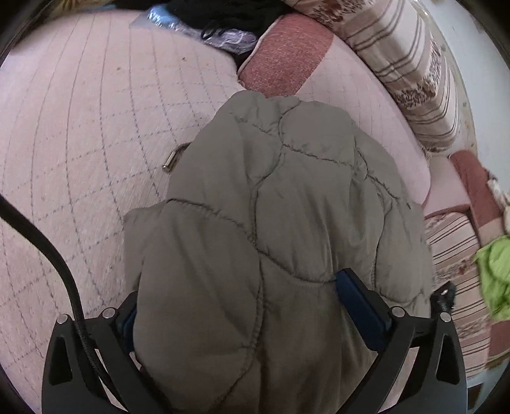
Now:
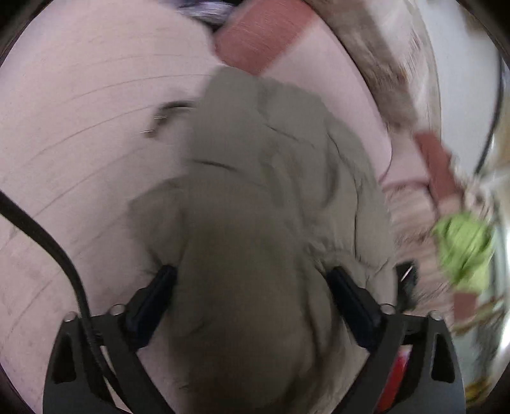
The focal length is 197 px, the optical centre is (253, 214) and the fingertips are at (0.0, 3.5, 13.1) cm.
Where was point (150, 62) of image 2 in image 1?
[173, 91]
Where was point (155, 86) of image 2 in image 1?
[176, 114]
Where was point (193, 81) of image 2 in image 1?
[215, 108]
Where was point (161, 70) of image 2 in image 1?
[183, 98]
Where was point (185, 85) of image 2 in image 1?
[206, 112]
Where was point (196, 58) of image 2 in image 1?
[219, 87]
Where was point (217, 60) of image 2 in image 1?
[240, 88]
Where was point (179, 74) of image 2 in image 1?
[201, 101]
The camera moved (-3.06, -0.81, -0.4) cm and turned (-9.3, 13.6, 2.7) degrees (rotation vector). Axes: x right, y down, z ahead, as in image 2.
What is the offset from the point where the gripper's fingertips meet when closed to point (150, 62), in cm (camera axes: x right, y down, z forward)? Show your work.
In image 1: (173, 91)
Lens distortion: too large to triangulate
Estimated depth ≈ 12.3 cm
Right of the camera ≈ -9.6 cm
Down from the camera ≈ -14.2 cm
From the fingertips = (right, down, depth) - fingertips = (-9.6, -14.2, 12.3) - (0.0, 3.5, 13.1) = (-9.6, -17.7, -0.8) cm
If I closed now, would that point be between the fingertips? no
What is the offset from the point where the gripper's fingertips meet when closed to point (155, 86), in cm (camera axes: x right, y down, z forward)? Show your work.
In image 1: (176, 114)
Lens distortion: too large to triangulate
Estimated depth ≈ 12.6 cm
Right of the camera ≈ -8.4 cm
Down from the camera ≈ -10.8 cm
From the fingertips = (right, down, depth) - fingertips = (-8.4, -10.8, 12.6) - (0.0, 3.5, 13.1) = (-8.4, -14.3, -0.5) cm
If I closed now, would that point be between the fingertips? no
